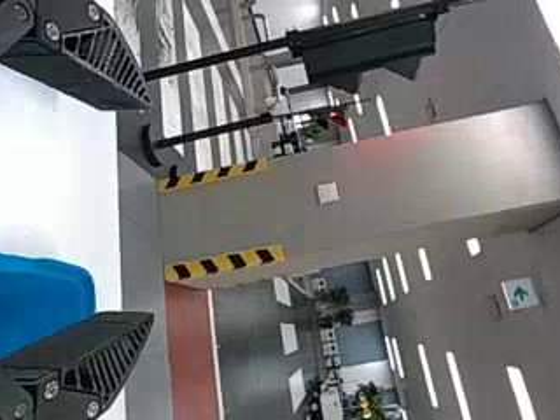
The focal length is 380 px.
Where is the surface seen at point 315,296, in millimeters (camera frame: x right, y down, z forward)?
(973, 2346, 10275)

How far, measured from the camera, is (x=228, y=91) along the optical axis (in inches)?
234.19

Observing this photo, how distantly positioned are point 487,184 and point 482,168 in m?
0.110

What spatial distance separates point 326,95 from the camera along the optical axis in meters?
8.919

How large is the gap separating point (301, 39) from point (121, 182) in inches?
51.44

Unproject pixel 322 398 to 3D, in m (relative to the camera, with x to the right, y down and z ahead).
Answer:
(0.962, 4.220, 8.473)

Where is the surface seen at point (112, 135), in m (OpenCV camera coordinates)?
(-0.305, -0.136, 0.699)

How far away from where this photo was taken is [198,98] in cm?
422.8

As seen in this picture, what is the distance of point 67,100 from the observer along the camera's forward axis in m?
0.582

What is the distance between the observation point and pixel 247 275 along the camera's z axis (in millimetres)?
2804

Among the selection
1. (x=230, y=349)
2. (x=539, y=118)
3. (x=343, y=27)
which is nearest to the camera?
(x=343, y=27)

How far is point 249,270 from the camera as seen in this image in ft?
8.731

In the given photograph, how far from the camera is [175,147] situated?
3.215m

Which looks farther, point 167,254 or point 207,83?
point 207,83

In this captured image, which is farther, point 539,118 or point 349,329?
point 349,329

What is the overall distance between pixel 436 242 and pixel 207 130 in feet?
6.186

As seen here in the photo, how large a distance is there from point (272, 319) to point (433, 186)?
14.139 feet

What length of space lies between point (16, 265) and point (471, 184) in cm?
247.7

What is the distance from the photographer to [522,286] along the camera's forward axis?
9.753ft

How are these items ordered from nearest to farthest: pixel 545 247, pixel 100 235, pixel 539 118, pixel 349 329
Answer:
pixel 100 235 < pixel 539 118 < pixel 545 247 < pixel 349 329

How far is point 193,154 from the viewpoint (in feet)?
11.874

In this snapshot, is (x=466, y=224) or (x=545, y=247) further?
(x=545, y=247)

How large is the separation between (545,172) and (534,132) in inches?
11.11
